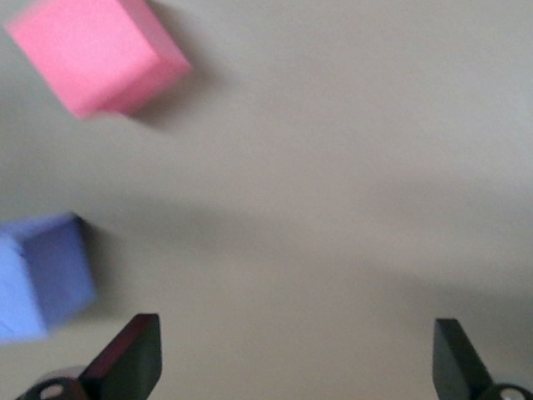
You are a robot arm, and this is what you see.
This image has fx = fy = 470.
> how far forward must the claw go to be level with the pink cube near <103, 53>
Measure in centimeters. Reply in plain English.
In the gripper's forward direction, the gap from the tips to the pink cube near <103, 53> measures 9.9 cm.
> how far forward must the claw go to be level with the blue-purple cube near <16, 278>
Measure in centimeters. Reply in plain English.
In the gripper's forward direction, the gap from the tips to the blue-purple cube near <16, 278> measures 10.5 cm.
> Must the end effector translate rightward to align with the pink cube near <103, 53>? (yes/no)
No.
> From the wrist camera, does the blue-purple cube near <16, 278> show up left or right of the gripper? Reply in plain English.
From the hand's current position, the blue-purple cube near <16, 278> is to the left.
